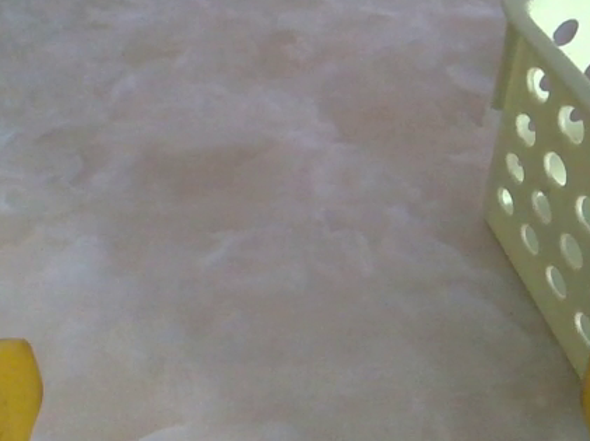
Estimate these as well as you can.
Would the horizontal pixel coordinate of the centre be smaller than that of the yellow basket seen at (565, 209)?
Yes.
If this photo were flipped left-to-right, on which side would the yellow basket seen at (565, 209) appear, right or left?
Left.
